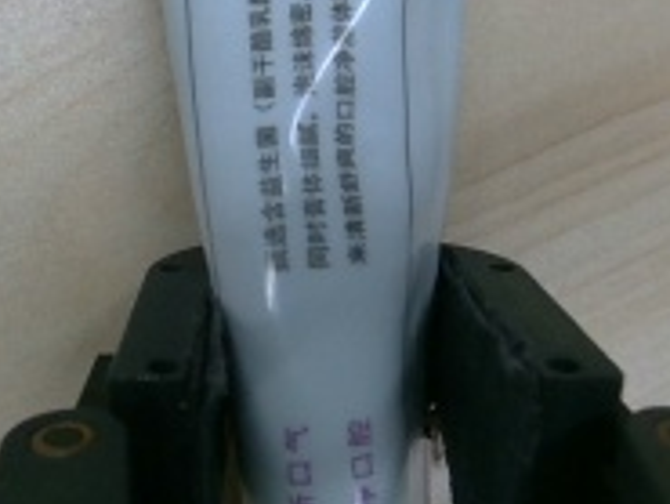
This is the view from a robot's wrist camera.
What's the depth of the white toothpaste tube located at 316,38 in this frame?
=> about 7.4 cm
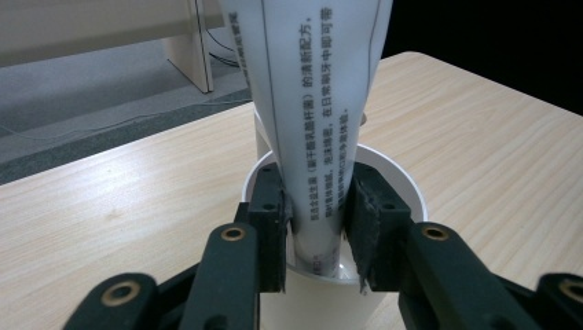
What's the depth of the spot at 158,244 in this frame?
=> about 21.2 cm
